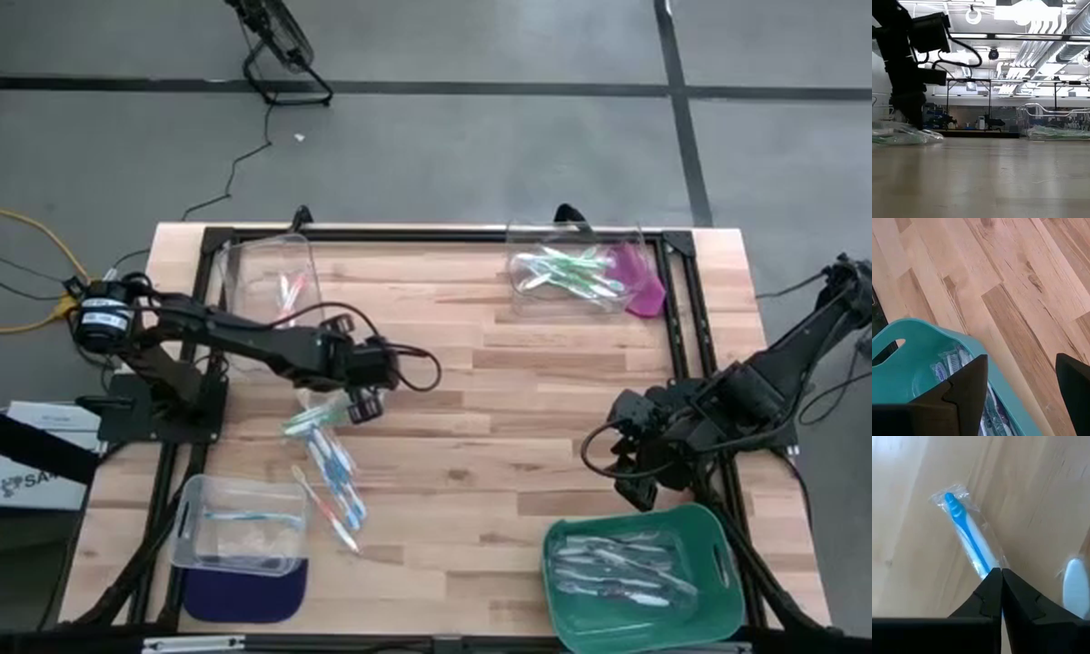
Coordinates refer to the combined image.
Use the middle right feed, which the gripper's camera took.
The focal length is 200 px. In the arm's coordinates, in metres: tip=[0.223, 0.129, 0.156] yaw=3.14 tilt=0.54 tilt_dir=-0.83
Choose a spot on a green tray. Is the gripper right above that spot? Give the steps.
Green tray: at (875, 370)
Going straight down, the gripper lands at: (1061, 344)
Offset right in the picture ~ -0.224 m
Offset up in the picture ~ -0.033 m
Picture right, in the arm's axes = (cos(yaw), sin(yaw)) = (cos(3.14), sin(3.14)) = (-1.000, 0.002)
Picture up, in the arm's axes = (-sin(yaw), cos(yaw)) = (-0.002, -1.000)
Move = offset right * picture right + offset up * picture up = -0.224 * (-1.000, 0.002) + (-0.033) * (-0.002, -1.000) = (0.224, 0.033) m
Goal = tip + move = (0.223, 0.129) + (0.224, 0.033) = (0.447, 0.162) m
Distance to move = sqrt(0.224**2 + 0.033**2) = 0.226 m
Lined up (within 0.02 m)? 0.226 >= 0.02, so no
